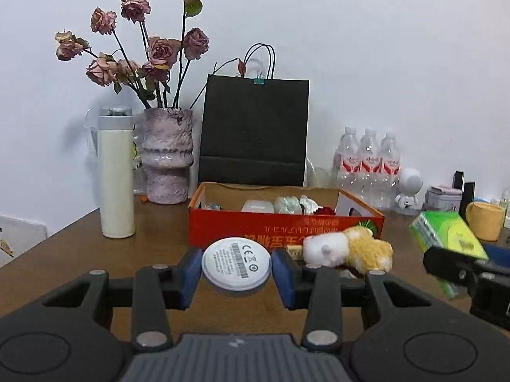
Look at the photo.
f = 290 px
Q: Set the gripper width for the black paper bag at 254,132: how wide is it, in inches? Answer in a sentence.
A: Width-wise, the black paper bag at 254,132 comes in at 9.8 in.
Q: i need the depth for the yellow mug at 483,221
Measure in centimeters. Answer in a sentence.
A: Relative to the camera, the yellow mug at 483,221 sits at a depth of 51.2 cm.
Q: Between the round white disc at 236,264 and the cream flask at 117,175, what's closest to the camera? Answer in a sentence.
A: Looking at the round white disc at 236,264 and the cream flask at 117,175, what sits nearer the lens is the round white disc.
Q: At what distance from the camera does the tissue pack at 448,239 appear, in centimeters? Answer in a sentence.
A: The tissue pack at 448,239 appears at a camera distance of 14.8 cm.
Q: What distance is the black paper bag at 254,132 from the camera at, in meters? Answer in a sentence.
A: Relative to the camera, the black paper bag at 254,132 sits at a depth of 0.682 m.
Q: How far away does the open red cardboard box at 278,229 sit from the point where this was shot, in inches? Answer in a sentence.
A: The camera is separated from the open red cardboard box at 278,229 by 17.6 in.
